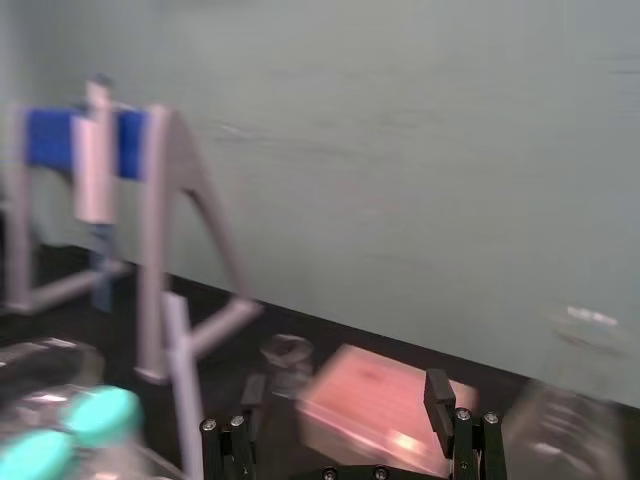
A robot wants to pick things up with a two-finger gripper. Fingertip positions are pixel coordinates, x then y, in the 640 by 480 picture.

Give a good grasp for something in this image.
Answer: [[258, 376], [320, 368]]

